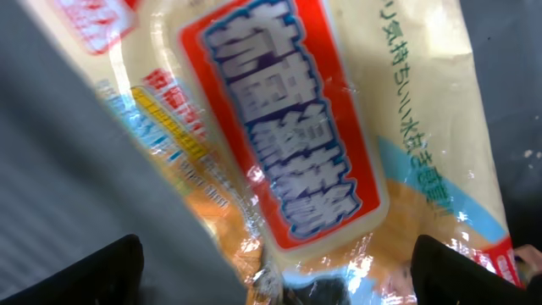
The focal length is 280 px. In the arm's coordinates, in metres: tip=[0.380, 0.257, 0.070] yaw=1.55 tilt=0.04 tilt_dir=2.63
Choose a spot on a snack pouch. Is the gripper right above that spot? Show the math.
Snack pouch: at (315, 92)
Going straight down, the gripper lands at: (268, 234)
Offset right in the picture: about 0.014 m
Offset up in the picture: about 0.052 m
Picture right, in the arm's axes = (cos(yaw), sin(yaw)) = (cos(1.55), sin(1.55)) = (0.021, 1.000)
Picture up, in the arm's axes = (-sin(yaw), cos(yaw)) = (-1.000, 0.021)
Move = offset right * picture right + offset up * picture up = 0.014 * (0.021, 1.000) + 0.052 * (-1.000, 0.021) = (-0.052, 0.015) m
Goal = tip + move = (0.380, 0.257) + (-0.052, 0.015) = (0.328, 0.272) m
Distance to move = sqrt((-0.052)^2 + 0.015^2) = 0.054 m
Lined up (within 0.02 m)? 0.054 >= 0.02, so no
